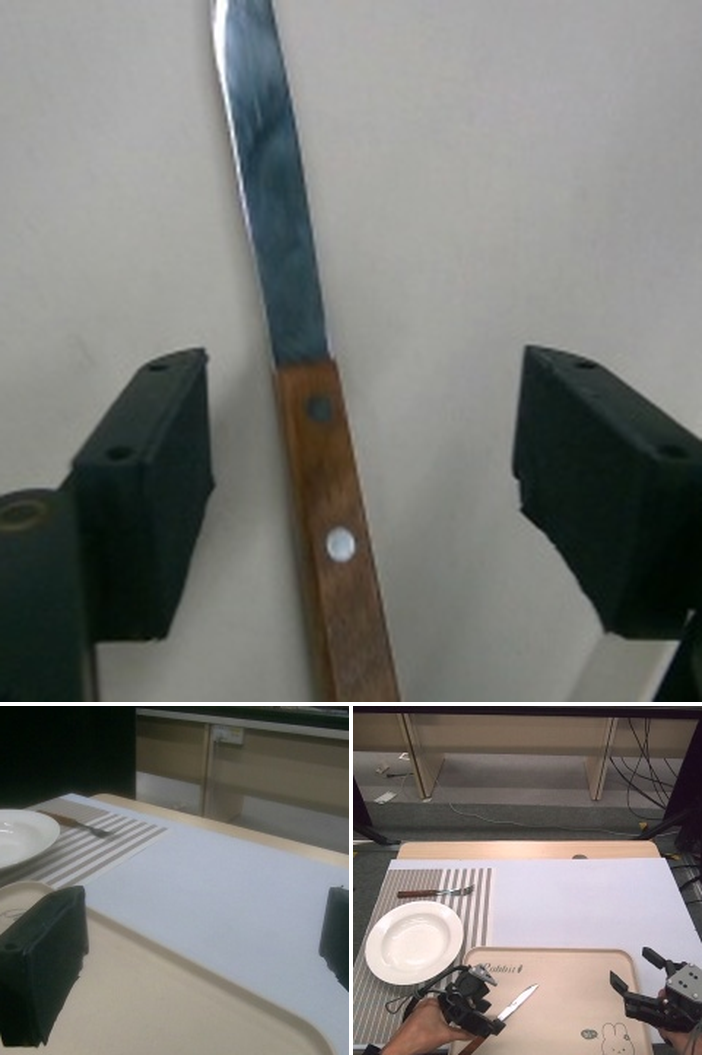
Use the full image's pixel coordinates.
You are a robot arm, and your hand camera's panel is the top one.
**Question:** Is the separation between the knife located at (291, 352) and the camera under 20 centimetres? Answer in JSON.
**Answer:** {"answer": true}

**Question:** Depth of point (472, 361) from the viewer, in centimetres? Answer in JSON.
**Answer:** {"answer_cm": 15.5}

**Question:** How much farther into the scene does point (244, 419) lie than point (697, 509), in centimetres? Answer in JSON.
**Answer:** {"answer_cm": 6.4}

**Question:** Find the depth of point (624, 317). Measure in centimetres. Answer in JSON.
**Answer:** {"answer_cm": 17.1}

**Question:** What depth would a depth sensor at the camera report for point (291, 378), in centimetres? Answer in JSON.
**Answer:** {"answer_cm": 13.6}

**Question:** Tell me the distance from the camera to point (422, 378). Measure in centimetres. Answer in JSON.
**Answer:** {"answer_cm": 15.0}

**Question:** Judge whether point (501, 659) lies more than 29 centimetres away from the camera. Answer in JSON.
**Answer:** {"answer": false}

